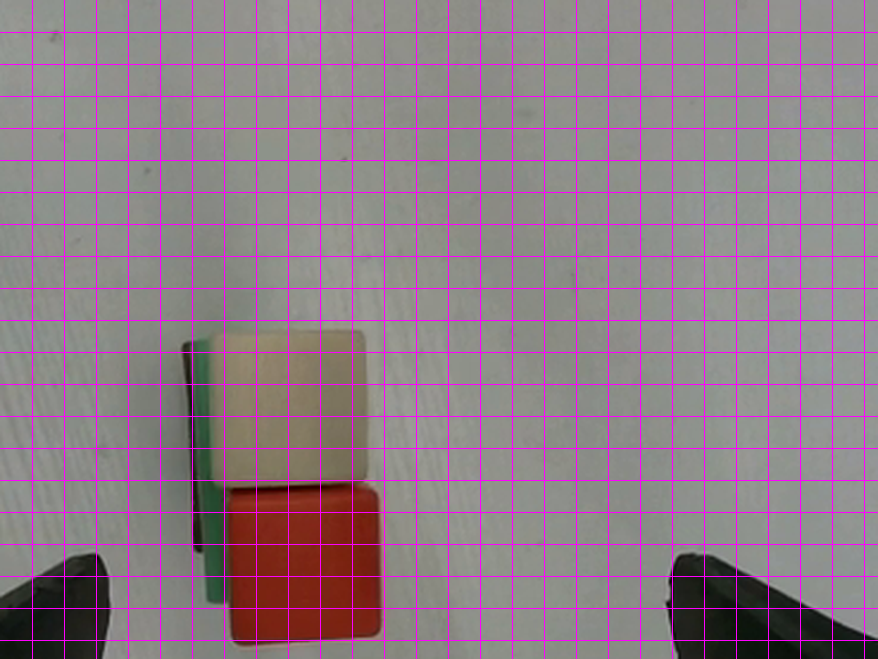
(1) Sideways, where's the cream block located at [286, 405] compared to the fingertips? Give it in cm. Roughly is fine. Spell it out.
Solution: Left: two centimetres.
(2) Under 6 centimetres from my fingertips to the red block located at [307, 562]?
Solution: Yes.
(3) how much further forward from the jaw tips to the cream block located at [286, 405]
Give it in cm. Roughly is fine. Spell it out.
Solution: Four centimetres.
